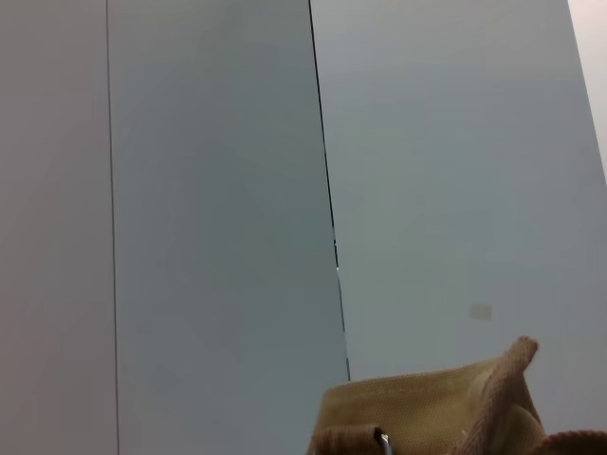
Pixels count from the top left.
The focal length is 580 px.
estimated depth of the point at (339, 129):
91.0 centimeters.
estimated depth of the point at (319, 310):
73.7 centimeters.
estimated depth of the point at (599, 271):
92.8 centimeters.
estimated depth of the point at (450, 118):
93.1 centimeters.
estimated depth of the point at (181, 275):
59.1 centimeters.
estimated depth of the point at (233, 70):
71.2 centimeters.
